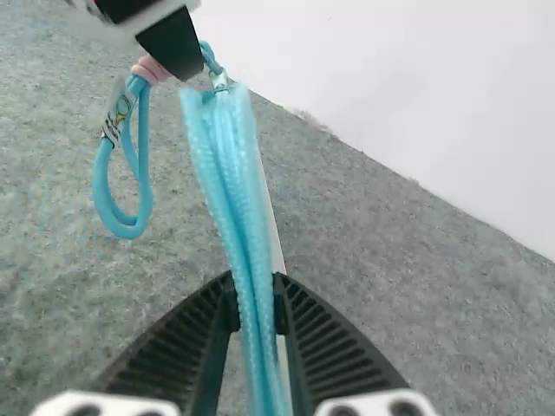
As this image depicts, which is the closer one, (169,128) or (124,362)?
(124,362)

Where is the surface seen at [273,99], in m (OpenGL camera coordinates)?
(0.000, 0.163, -0.613)

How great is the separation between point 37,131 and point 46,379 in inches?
10.11

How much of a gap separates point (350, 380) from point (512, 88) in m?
0.491

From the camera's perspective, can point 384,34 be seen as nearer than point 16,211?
No

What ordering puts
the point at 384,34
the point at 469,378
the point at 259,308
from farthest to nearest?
the point at 384,34 → the point at 469,378 → the point at 259,308

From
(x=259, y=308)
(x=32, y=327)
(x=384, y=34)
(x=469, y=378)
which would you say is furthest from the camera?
(x=384, y=34)

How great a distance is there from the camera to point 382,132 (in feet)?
1.836

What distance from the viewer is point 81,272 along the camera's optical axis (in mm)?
308

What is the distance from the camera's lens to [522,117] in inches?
18.61

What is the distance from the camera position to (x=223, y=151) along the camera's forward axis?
0.440ft

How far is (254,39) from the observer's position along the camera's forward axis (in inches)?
22.48

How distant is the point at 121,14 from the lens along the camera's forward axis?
0.165 meters

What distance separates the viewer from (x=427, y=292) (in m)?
0.424

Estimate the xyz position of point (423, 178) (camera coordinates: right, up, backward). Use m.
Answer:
(0.217, 0.038, -0.571)

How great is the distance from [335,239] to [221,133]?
0.322m

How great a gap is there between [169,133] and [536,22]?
1.375ft

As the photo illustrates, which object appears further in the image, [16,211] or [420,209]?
[420,209]

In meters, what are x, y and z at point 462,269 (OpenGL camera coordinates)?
(0.221, -0.077, -0.462)

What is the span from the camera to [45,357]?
26.0 centimetres

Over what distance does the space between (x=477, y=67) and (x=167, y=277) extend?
0.418 meters

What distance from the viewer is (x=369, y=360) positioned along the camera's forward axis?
0.286 feet

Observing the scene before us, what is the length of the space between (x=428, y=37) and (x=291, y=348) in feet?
1.556
